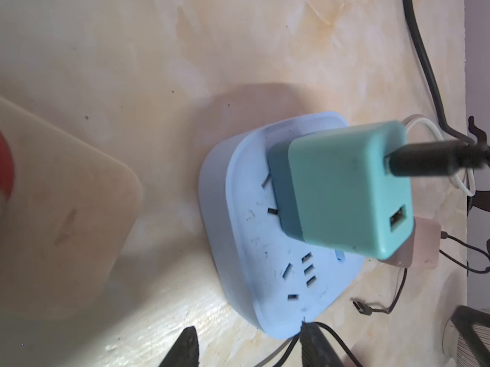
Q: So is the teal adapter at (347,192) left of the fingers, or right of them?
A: right
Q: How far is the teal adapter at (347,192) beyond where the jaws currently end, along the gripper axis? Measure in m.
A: about 0.011m
